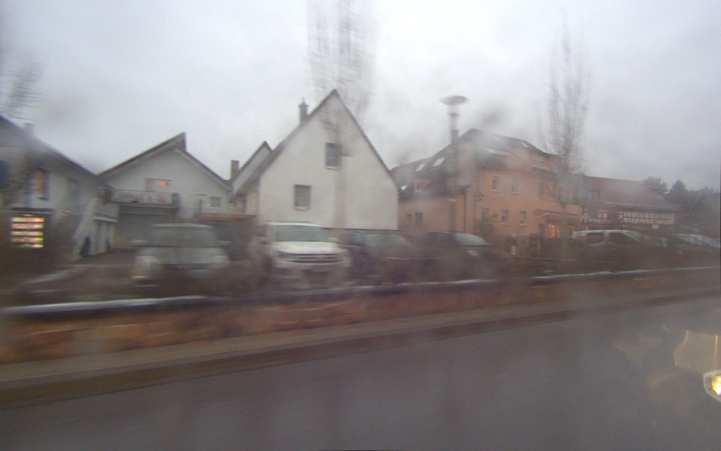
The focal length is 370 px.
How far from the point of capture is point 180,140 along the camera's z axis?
1256 inches

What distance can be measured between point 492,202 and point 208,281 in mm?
28580

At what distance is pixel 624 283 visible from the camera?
8904mm

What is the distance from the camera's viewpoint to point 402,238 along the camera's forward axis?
6960 mm

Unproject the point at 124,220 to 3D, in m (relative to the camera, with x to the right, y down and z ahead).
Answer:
(-19.43, -0.63, 30.06)

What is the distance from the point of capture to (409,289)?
5846mm

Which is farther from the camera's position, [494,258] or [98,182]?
[98,182]

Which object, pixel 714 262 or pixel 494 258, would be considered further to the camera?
pixel 714 262

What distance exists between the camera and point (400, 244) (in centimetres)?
684

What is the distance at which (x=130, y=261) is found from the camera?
4.98 metres

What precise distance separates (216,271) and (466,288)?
13.5 ft

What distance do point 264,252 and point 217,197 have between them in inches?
1178

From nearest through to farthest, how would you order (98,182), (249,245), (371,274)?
(249,245) < (371,274) < (98,182)

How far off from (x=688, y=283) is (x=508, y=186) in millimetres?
21954

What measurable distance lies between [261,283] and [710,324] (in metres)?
7.17

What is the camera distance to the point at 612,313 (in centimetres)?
705

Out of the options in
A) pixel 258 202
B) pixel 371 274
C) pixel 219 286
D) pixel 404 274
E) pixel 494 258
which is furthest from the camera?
pixel 258 202

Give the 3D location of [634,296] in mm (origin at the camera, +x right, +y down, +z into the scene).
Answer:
(5897, 1429, 8042)

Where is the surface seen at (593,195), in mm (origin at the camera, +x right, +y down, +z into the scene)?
(33304, -4616, 53589)

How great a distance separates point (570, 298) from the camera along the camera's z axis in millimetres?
7651

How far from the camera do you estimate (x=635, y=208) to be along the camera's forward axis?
46529mm

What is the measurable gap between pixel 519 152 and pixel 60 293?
36402 millimetres

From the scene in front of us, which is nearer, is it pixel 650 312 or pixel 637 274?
pixel 650 312
